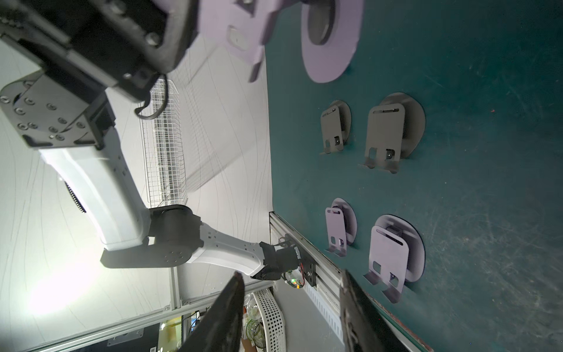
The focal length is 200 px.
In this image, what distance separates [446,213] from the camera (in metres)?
0.226

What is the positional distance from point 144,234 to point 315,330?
1.599ft

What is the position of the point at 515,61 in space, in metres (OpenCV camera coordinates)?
(0.195, -0.088, 0.169)

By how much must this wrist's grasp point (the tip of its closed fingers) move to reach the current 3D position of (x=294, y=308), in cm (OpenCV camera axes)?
(1.7, 38.1, 57.5)

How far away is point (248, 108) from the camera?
2.607 feet

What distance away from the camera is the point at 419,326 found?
26.4cm

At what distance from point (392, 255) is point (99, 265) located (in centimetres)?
88.1

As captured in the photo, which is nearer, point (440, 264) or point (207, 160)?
point (440, 264)

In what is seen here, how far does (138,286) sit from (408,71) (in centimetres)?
97.0

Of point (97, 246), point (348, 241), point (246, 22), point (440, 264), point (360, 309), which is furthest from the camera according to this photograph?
point (97, 246)

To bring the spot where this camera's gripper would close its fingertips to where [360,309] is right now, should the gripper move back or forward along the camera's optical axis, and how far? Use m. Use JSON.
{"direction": "back", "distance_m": 0.030}

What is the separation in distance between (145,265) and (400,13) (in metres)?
0.522

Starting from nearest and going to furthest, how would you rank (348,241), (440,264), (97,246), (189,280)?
(440,264), (348,241), (97,246), (189,280)

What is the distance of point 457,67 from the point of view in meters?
0.208

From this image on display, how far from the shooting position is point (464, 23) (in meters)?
0.200

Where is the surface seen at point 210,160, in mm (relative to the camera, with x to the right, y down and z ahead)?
(-300, -38, 762)

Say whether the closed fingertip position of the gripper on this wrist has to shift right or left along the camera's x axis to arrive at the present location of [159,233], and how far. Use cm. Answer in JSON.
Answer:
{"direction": "left", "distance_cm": 22.3}

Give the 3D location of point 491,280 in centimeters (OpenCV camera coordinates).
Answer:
(19.7, 10.0, 19.2)

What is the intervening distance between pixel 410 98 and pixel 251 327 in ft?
3.327

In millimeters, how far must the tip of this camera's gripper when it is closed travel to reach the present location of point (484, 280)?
223

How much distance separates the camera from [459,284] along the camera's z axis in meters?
0.217

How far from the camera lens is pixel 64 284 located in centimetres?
62.7

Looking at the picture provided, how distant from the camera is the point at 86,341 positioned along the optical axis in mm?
658

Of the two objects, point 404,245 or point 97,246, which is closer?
point 404,245

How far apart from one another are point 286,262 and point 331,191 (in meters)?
0.261

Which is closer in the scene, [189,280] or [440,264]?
[440,264]

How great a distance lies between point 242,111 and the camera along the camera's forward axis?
78.8 centimetres
